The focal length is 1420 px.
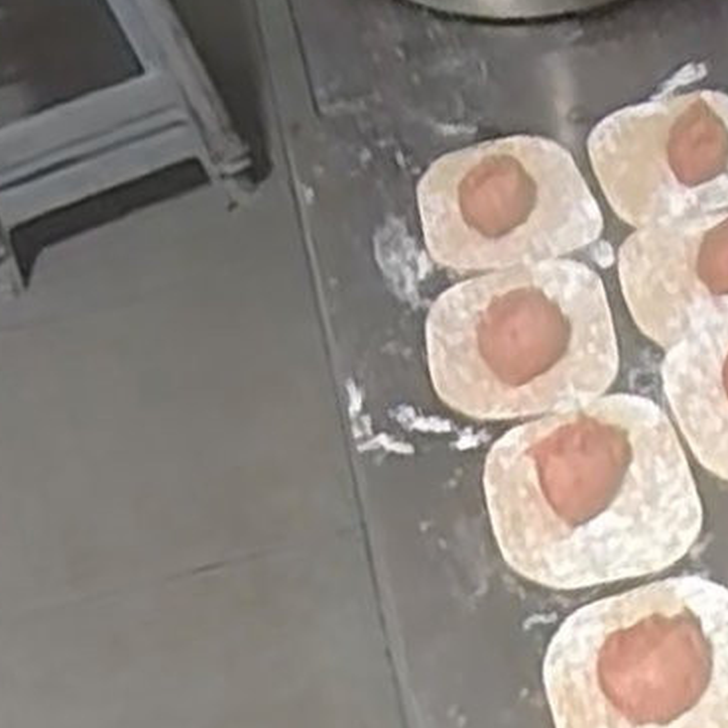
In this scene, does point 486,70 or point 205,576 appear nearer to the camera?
point 486,70

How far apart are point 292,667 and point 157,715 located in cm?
13.3

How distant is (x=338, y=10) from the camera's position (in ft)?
2.797

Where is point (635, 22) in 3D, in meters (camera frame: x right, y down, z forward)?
(0.142, -0.178, 0.725)

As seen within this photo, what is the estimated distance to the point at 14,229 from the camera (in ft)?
5.470

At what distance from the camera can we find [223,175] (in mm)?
1763

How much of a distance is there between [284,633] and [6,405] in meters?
0.438

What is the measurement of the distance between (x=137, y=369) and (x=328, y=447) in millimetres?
251

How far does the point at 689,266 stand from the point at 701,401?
0.234 ft

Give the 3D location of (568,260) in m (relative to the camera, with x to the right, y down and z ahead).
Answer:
(0.090, -0.045, 0.619)

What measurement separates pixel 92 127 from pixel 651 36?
102.1 centimetres

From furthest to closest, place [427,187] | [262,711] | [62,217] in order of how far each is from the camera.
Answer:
[62,217]
[262,711]
[427,187]

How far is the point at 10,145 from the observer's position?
5.248ft

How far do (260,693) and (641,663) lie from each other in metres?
0.949

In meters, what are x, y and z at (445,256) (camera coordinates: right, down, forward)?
(0.036, -0.048, 0.631)

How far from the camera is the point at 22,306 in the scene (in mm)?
1700

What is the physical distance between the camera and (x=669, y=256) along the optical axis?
24.23 inches

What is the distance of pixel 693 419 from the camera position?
1.844 feet

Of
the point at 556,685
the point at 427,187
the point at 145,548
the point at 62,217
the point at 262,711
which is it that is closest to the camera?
the point at 556,685

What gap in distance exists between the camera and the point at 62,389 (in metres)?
1.651

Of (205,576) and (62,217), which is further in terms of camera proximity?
(62,217)

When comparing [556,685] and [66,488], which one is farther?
[66,488]

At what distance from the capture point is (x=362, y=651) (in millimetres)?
1382
